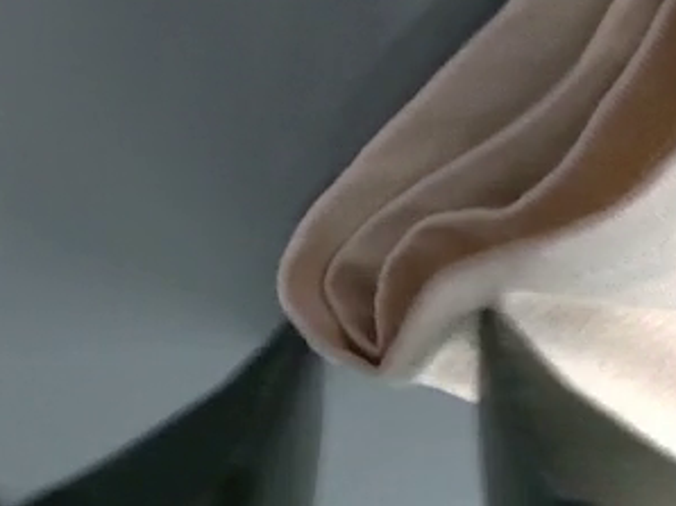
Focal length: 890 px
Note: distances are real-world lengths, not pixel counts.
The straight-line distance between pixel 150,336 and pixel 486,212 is 0.060 m.
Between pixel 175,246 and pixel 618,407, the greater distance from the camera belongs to pixel 618,407.
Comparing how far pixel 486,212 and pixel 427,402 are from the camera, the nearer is pixel 486,212.
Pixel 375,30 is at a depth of 0.115 m.
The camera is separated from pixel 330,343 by 0.144 m.
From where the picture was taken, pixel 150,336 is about 0.149 m away.
